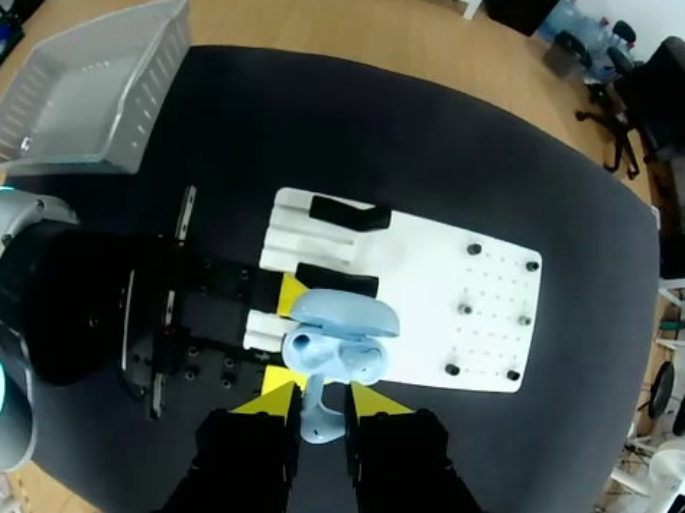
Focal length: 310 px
Prompt: How far off is the spot at <363, 59> from whoever took this picture? Report lengths in centimeters.
Response: 115.1 centimetres.

Prompt: Quick one: the earbud at pixel <315, 419> nearer the lens than the spot at <260, 136>?
Response: Yep.

Prompt: Can you tell if the spot at <262, 373> is closer to the camera than the spot at <314, 223>?
Response: Yep.

